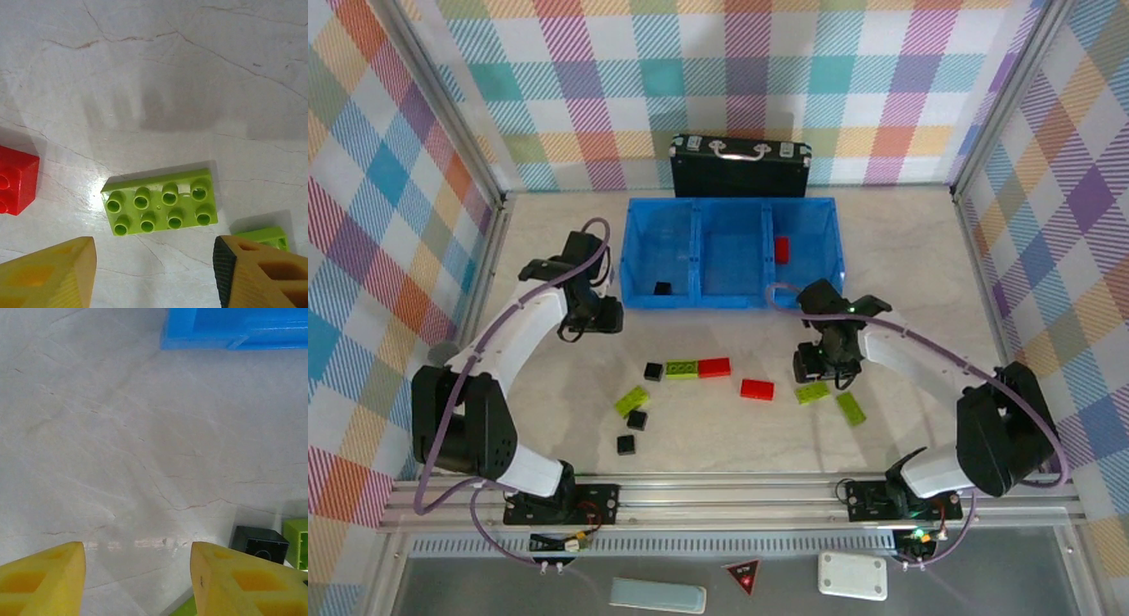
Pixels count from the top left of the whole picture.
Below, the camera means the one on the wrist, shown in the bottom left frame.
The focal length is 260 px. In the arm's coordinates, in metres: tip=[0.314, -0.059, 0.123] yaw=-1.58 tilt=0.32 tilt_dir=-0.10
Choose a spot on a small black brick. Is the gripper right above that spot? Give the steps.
Small black brick: at (259, 541)
Going straight down, the gripper lands at: (132, 485)
Offset right in the picture: about 0.087 m
Offset up in the picture: about -0.036 m
Picture right, in the arm's axes = (cos(yaw), sin(yaw)) = (cos(-1.58), sin(-1.58)) = (-0.009, -1.000)
Picture up, in the arm's axes = (-sin(yaw), cos(yaw)) = (1.000, -0.009)
Move = offset right * picture right + offset up * picture up = 0.087 * (-0.009, -1.000) + (-0.036) * (1.000, -0.009) = (-0.037, -0.087) m
New position = tip + move = (0.314, -0.059) + (-0.037, -0.087) = (0.277, -0.146) m
Distance to move = sqrt((-0.037)^2 + (-0.087)^2) = 0.095 m
Lined up (within 0.02 m)? 0.095 >= 0.02, so no
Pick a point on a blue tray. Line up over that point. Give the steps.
Blue tray: at (259, 327)
Going straight down, the gripper lands at: (132, 485)
Offset right in the picture: about 0.062 m
Offset up in the picture: about 0.093 m
Picture right, in the arm's axes = (cos(yaw), sin(yaw)) = (cos(-1.58), sin(-1.58)) = (-0.009, -1.000)
Picture up, in the arm's axes = (-sin(yaw), cos(yaw)) = (1.000, -0.009)
Move = offset right * picture right + offset up * picture up = 0.062 * (-0.009, -1.000) + 0.093 * (1.000, -0.009) = (0.092, -0.063) m
New position = tip + move = (0.314, -0.059) + (0.092, -0.063) = (0.406, -0.122) m
Distance to move = sqrt(0.092^2 + (-0.063)^2) = 0.112 m
Lined up before the move (within 0.02 m)? 0.112 >= 0.02, so no
